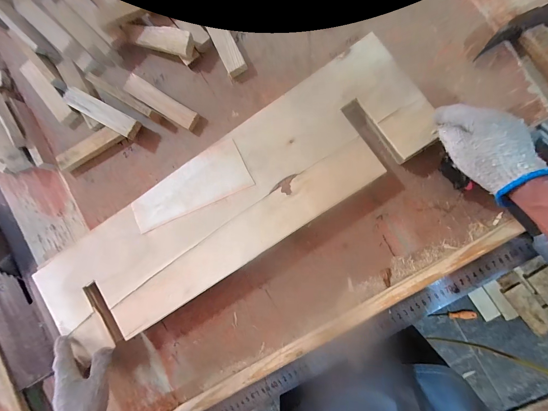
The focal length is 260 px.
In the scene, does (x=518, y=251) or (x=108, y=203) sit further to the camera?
(x=108, y=203)

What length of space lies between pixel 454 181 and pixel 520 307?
103.9cm

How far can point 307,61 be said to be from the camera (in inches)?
18.64

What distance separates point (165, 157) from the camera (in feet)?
1.637

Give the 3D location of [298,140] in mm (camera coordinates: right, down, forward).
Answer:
(40, -106, 426)

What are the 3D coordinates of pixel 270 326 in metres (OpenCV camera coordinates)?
(-0.006, 0.216, 0.468)

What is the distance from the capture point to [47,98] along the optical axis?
504 mm

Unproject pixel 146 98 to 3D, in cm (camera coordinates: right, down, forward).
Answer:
(-23.6, -19.8, 48.2)

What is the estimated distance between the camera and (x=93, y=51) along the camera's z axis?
1.627ft

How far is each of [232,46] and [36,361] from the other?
2.454 ft

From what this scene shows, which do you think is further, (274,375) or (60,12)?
(60,12)

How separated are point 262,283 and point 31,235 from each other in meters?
0.497

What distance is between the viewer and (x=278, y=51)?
48.2 cm

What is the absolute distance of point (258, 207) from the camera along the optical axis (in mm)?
431

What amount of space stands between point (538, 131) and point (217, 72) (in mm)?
520

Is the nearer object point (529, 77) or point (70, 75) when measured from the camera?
point (529, 77)

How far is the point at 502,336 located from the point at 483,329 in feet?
0.228

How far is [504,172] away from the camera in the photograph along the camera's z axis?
0.289 meters

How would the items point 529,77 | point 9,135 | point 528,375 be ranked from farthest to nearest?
point 528,375 > point 9,135 > point 529,77

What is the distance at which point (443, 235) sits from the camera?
0.428 m

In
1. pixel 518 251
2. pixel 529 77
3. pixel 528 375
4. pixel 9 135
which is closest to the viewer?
pixel 518 251

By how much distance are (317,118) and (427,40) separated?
0.758 ft

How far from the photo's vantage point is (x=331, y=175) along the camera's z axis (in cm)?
42.0
